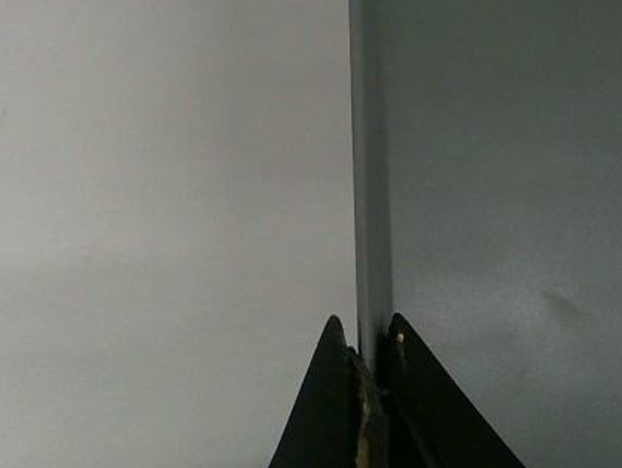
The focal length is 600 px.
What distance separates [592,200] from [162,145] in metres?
0.179

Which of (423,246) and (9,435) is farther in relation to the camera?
(9,435)

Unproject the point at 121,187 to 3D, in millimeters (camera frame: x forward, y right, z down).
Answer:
(242, -76, -19)

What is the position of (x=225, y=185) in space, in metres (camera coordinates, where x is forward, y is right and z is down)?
(0.246, -0.035, -0.020)

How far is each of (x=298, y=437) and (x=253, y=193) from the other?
0.178 metres

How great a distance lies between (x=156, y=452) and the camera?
21.6 centimetres

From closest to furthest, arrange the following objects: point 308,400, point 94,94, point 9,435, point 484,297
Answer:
point 308,400, point 484,297, point 9,435, point 94,94

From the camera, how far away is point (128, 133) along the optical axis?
0.818 ft

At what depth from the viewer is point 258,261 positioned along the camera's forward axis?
9.33 inches

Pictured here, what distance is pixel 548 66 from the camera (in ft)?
0.393

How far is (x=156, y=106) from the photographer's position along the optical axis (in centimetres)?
25.4

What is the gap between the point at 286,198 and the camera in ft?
0.804

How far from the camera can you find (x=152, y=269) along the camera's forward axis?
233mm

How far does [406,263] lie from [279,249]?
0.129 metres

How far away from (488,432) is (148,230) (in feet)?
0.610

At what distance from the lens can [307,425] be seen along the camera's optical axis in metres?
0.075

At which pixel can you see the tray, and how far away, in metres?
[563,130], 0.117 metres

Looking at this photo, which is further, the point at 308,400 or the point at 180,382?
the point at 180,382
